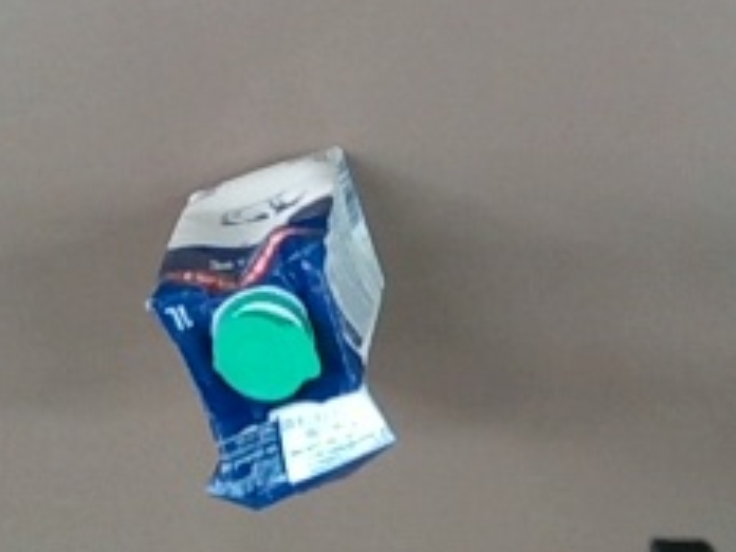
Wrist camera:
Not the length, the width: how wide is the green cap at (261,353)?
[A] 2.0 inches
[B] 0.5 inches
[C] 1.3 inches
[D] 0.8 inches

[C]

